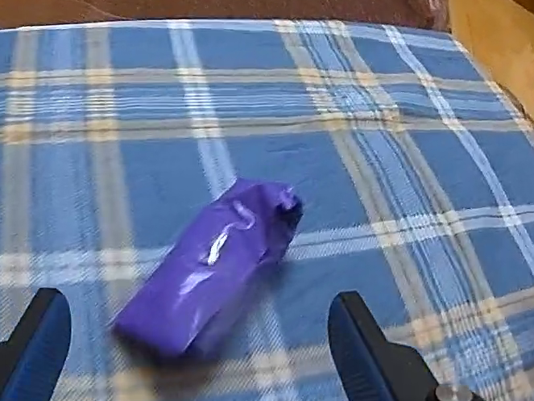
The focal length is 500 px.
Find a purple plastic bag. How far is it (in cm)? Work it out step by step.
Location: (240, 235)
Opposite edges: (152, 350), (281, 184)
Size in pixels = sqrt((281 - 152)^2 + (350 - 184)^2) = 210 px
Real size ≈ 7.0 cm
Depth = focal length * real size / size in pixels = 500 * 7.0 / 210 = 16.7 cm
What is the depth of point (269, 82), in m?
0.26
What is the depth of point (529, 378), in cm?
16.4
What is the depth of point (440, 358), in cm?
16.8
